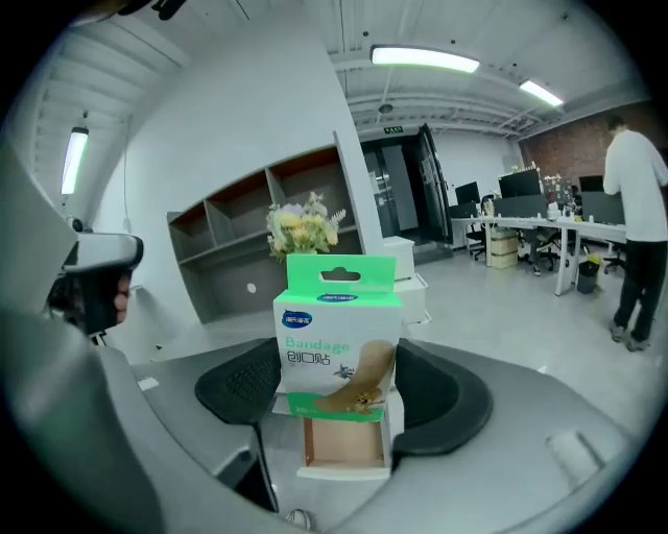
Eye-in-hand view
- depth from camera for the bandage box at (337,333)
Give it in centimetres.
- about 7.2 cm
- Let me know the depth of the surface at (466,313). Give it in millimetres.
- about 1221 mm
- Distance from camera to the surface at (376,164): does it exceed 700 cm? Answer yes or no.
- no
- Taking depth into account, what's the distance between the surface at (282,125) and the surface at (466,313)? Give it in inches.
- about 76.7 in
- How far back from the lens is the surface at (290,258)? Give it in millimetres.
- about 82 mm
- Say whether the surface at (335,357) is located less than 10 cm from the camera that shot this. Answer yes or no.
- yes
